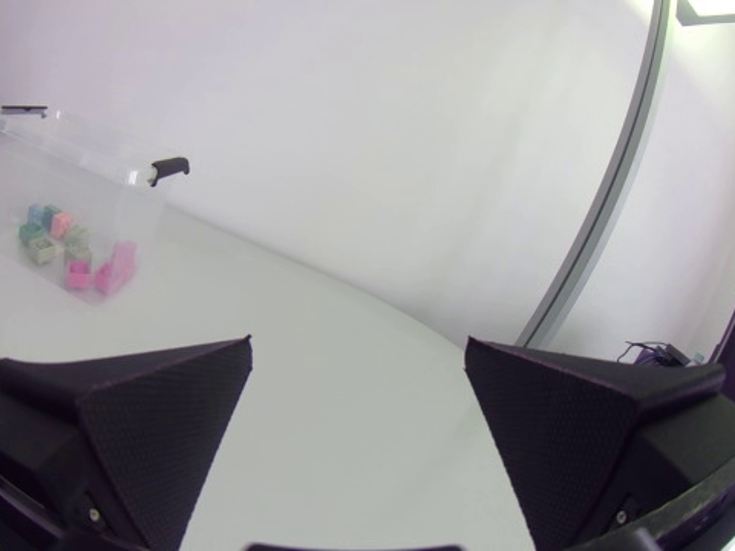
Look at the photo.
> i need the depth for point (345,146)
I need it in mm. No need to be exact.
I'd estimate 735 millimeters.
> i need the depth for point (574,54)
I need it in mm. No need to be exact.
I'd estimate 693 millimeters.
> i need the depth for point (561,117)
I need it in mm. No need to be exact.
I'd estimate 756 millimeters.
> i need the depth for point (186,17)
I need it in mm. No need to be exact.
I'd estimate 569 millimeters.
